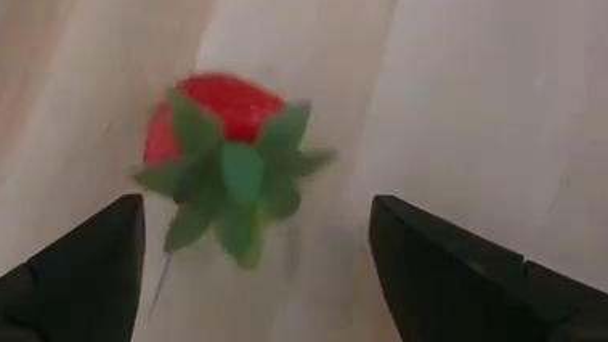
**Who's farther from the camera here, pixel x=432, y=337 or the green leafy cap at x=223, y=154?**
the green leafy cap at x=223, y=154

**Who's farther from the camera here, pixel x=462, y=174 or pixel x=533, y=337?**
pixel x=462, y=174

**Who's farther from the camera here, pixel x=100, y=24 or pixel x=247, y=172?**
pixel x=100, y=24

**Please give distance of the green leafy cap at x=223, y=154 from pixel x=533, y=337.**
approx. 71 millimetres

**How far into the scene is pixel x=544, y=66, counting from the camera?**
approx. 122 millimetres

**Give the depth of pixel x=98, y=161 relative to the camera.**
approx. 131 millimetres

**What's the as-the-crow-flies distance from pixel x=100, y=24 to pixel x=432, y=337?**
approx. 115 millimetres

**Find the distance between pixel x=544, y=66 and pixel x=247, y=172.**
approx. 69 millimetres

